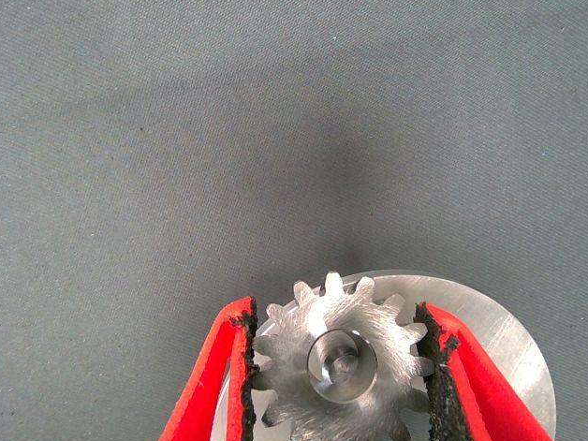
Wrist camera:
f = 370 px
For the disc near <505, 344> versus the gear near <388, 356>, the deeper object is the disc.
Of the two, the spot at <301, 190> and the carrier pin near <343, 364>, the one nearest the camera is the carrier pin near <343, 364>.
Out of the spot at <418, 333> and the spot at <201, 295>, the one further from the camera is the spot at <201, 295>.
